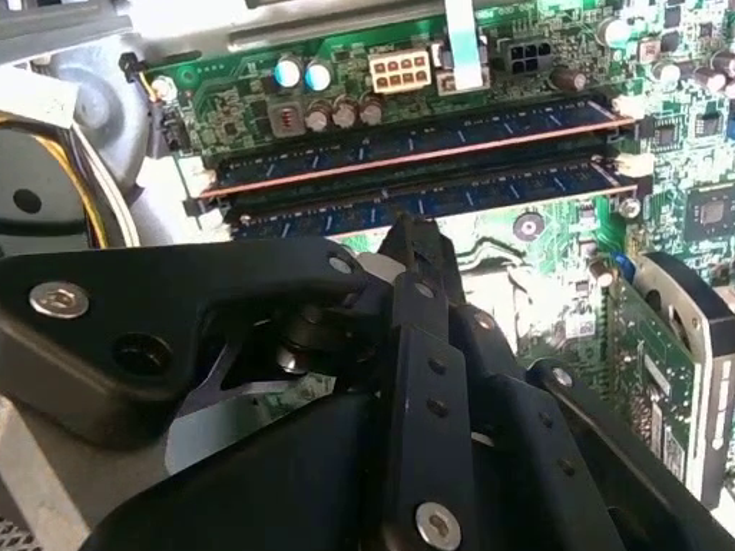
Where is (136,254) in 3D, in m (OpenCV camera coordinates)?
(-0.034, -0.003, 0.086)

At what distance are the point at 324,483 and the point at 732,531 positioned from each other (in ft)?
0.927

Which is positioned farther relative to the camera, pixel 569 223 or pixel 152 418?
pixel 569 223

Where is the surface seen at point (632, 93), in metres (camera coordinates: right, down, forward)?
(0.092, -0.063, 0.190)

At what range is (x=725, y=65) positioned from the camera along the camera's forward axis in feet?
0.583

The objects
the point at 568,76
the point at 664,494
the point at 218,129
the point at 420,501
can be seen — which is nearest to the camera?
the point at 420,501

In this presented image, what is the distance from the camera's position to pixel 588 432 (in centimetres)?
10.2

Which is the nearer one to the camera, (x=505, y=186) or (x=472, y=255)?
(x=505, y=186)

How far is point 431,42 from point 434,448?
0.485 ft

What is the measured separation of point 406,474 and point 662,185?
0.186m

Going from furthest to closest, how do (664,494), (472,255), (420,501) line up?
(472,255), (664,494), (420,501)

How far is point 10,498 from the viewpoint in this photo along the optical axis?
7.4 centimetres

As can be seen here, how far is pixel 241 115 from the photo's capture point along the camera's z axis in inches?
7.79

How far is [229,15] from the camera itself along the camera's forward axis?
18.7 cm

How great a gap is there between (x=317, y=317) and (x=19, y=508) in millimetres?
52

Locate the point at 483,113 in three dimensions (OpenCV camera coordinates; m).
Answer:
(0.040, -0.055, 0.191)

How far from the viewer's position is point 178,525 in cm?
5.8

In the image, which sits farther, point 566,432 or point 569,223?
point 569,223

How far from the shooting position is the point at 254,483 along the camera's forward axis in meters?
0.066

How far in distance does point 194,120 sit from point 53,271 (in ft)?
0.449

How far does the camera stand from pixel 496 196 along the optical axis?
0.600ft

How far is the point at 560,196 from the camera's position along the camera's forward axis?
0.579 ft

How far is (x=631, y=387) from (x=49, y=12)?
0.753 ft
